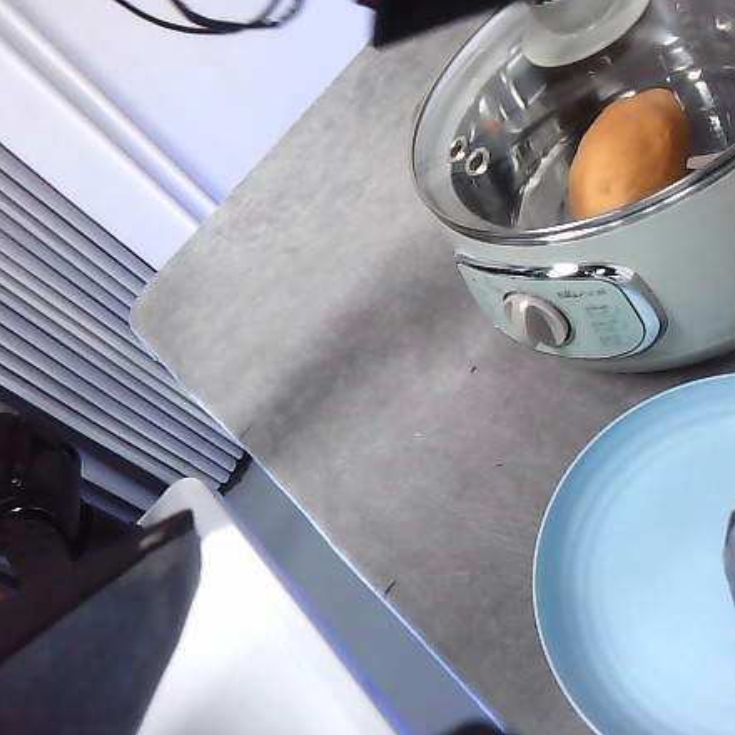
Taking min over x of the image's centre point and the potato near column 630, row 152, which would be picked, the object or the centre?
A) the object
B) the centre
B)

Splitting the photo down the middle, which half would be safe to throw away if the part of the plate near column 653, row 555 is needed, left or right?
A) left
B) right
A)

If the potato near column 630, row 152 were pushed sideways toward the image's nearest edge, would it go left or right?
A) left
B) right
B)

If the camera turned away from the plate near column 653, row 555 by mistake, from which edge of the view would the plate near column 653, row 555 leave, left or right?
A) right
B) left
A)

